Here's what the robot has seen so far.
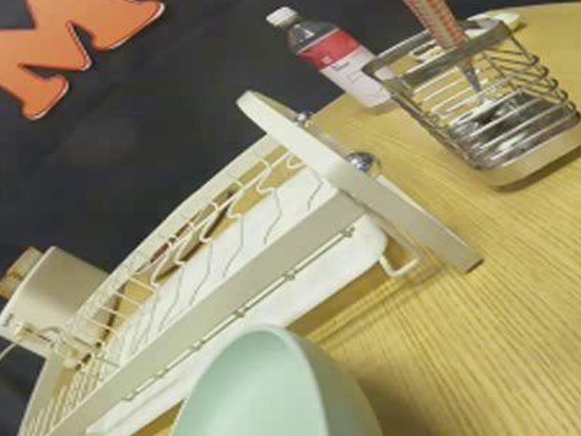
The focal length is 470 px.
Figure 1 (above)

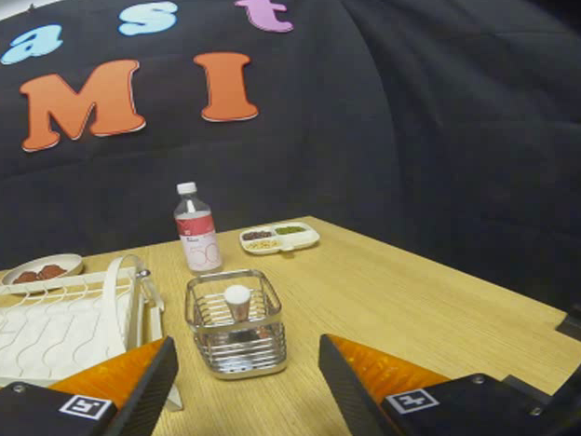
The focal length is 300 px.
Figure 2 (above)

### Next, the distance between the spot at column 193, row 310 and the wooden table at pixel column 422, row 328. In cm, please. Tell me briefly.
Around 24.4 cm, point to point.

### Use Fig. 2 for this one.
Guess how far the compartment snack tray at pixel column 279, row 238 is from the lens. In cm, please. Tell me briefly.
Roughly 61.3 cm from the viewpoint.

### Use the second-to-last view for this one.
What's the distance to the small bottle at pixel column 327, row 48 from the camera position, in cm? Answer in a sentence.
The depth is 47.2 cm.

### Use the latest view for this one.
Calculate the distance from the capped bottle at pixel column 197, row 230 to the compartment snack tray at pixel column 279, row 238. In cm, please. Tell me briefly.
20.0 cm or so.

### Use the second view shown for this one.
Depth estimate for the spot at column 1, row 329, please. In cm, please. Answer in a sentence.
It's roughly 25.7 cm from the lens.

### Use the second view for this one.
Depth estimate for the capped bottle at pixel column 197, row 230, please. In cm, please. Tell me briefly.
Estimated at 45.6 cm.

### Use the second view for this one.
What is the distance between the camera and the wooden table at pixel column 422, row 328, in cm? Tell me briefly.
29.6 cm from the camera.

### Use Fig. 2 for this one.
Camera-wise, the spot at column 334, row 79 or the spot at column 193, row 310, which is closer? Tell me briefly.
Going with the spot at column 193, row 310.

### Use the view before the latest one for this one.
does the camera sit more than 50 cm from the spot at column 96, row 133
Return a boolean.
true

